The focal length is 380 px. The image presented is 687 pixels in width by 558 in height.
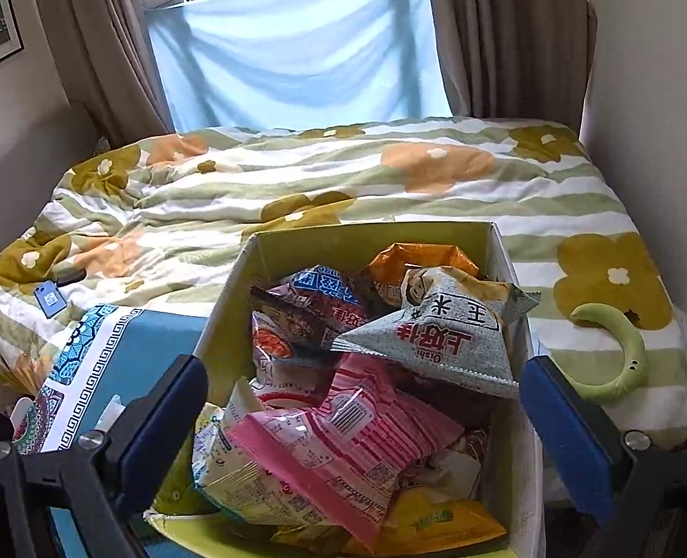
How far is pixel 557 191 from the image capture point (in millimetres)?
759

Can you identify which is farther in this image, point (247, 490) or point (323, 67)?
point (323, 67)

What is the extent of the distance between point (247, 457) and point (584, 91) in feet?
4.553

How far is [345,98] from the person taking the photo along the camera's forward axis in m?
1.360

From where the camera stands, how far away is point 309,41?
122.1 cm

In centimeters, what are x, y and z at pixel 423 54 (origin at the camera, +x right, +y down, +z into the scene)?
(29.1, -83.1, 119.7)

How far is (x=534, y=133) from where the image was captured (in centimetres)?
97.4

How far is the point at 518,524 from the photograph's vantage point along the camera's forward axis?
16.3 centimetres

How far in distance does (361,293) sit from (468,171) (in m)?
0.681

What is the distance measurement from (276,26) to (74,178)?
94.6 centimetres

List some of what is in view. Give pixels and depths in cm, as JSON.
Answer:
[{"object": "box", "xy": [504, 264], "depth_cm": 28.8}]

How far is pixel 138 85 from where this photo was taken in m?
1.234

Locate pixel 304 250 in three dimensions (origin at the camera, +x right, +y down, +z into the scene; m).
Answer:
(-0.039, -0.029, 0.376)

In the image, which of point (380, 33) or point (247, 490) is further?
point (380, 33)

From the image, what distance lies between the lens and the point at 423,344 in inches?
7.83

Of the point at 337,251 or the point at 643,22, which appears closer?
the point at 337,251

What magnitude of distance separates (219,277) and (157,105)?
106.6cm

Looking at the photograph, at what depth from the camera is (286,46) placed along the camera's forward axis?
124.2 centimetres
